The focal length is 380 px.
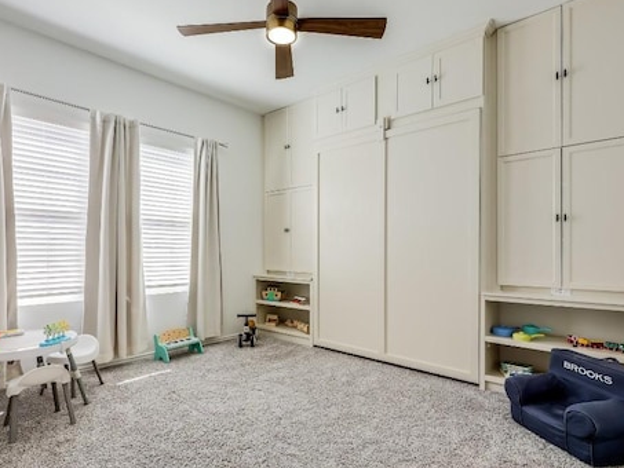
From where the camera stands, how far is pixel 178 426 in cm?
221

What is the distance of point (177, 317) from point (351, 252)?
1983mm

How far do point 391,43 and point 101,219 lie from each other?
9.56 ft

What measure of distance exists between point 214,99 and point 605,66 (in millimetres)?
3582

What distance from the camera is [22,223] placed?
2917mm

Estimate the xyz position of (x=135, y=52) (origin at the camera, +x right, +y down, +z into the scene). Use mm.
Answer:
(-1575, -1602, 3407)

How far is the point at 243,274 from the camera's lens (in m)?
4.70

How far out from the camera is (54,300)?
3053mm

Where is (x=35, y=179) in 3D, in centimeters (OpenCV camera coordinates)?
(-224, -43, 300)

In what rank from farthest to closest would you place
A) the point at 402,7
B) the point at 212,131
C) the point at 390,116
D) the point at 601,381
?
the point at 212,131
the point at 390,116
the point at 402,7
the point at 601,381

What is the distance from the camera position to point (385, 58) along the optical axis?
140 inches

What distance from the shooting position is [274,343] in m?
4.29

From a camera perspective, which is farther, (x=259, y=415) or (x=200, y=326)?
(x=200, y=326)

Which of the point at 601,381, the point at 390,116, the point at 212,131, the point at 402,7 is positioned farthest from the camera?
the point at 212,131

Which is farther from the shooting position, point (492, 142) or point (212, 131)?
point (212, 131)

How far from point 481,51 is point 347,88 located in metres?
1.28

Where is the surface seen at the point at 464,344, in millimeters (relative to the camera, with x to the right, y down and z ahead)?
(1207, 886, 3004)

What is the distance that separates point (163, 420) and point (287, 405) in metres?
0.81

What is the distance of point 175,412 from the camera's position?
2.40 m

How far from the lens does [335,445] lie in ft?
6.57

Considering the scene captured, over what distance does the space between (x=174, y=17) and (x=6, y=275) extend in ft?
7.56

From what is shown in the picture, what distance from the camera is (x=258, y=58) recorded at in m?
3.54

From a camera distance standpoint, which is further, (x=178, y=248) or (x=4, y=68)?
(x=178, y=248)
